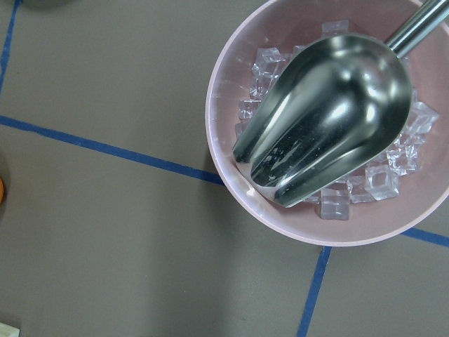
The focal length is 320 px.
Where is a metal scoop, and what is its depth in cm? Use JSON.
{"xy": [335, 108], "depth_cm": 24.6}
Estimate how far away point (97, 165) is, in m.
0.362
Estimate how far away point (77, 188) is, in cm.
36.5
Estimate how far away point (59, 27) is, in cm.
36.2
